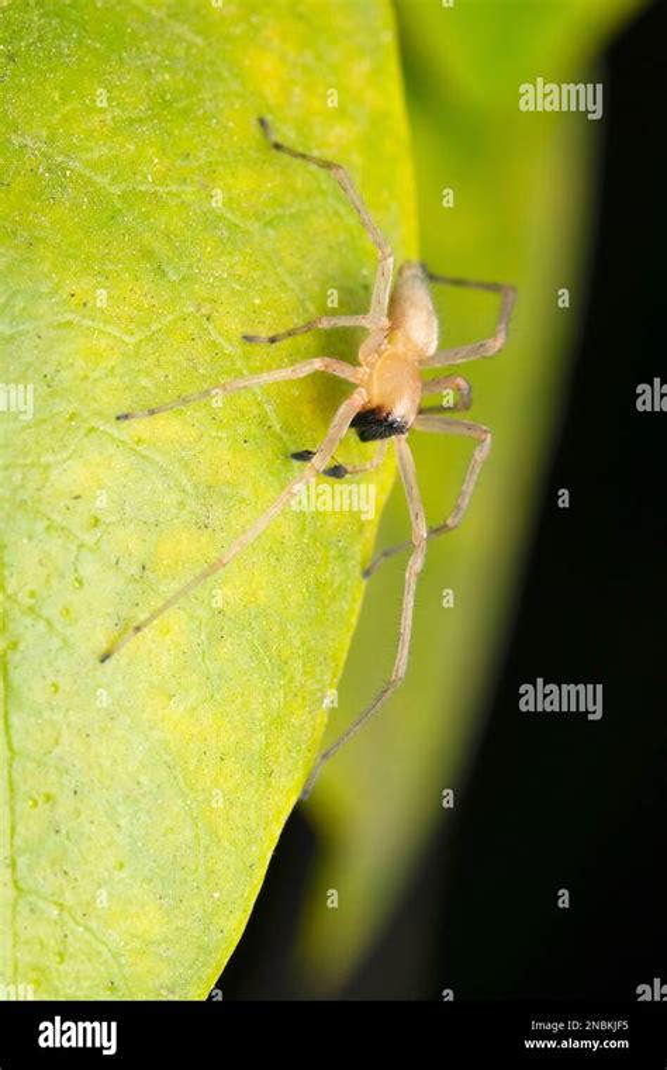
Judging from the image, the spider at (x=370, y=411) is about 2.7 cm long.
To fit around the spider at (x=370, y=411), the fingers should spread 1.6 cm.
